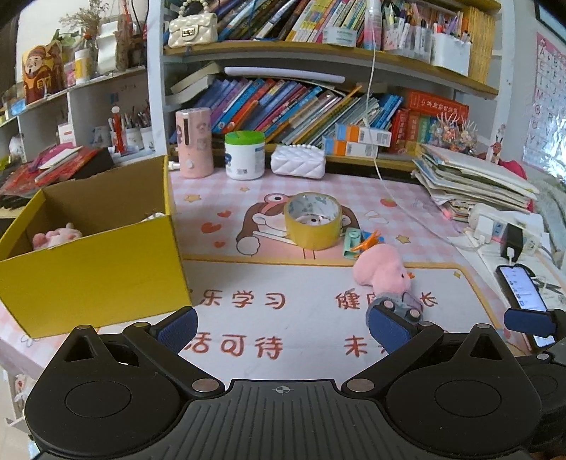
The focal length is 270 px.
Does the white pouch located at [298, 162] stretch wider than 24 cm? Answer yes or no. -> no
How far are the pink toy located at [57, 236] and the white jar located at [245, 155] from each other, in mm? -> 418 mm
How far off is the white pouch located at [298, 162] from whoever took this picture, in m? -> 0.590 m
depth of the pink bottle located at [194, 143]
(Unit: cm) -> 56.0 cm
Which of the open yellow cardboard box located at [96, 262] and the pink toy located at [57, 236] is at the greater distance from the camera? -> the pink toy
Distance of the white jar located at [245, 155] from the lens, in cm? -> 56.1 cm
